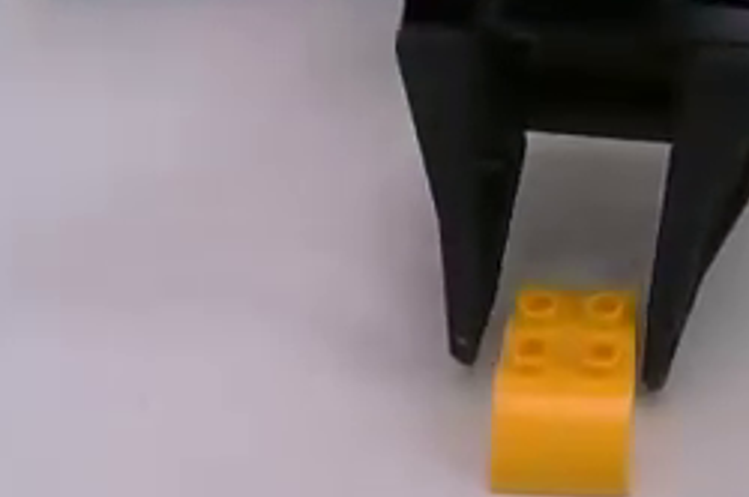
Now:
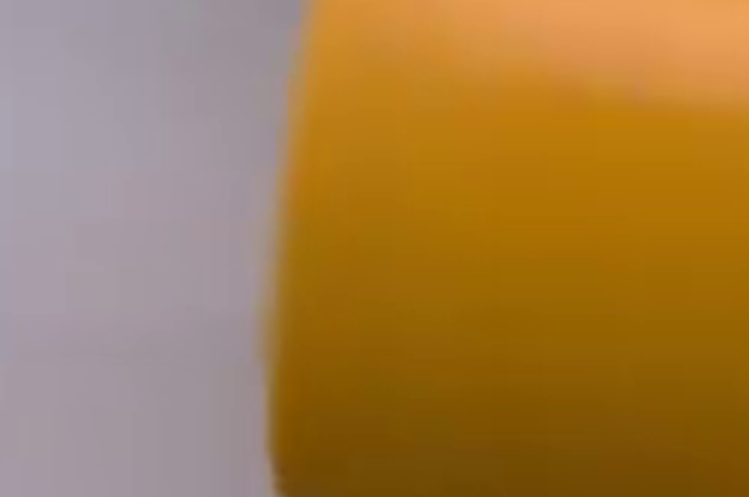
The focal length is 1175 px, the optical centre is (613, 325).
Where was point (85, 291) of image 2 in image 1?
out of view
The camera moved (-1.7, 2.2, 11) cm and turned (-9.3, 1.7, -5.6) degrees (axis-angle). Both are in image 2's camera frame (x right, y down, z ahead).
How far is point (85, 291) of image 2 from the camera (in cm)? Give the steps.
Match in image 1: out of view, so can't triangulate
Depth ≈ 13.5 cm
